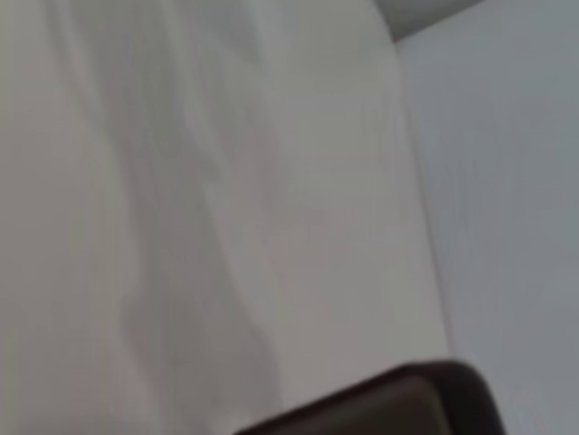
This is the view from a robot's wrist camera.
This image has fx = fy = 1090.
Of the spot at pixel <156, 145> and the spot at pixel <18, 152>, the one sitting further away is the spot at pixel <156, 145>.
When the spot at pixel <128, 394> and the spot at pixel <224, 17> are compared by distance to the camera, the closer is the spot at pixel <128, 394>.
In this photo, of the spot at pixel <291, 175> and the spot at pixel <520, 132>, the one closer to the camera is the spot at pixel <291, 175>.
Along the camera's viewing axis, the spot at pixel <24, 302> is 20.9 centimetres out.
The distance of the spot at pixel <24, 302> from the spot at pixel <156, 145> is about 9.2 centimetres.
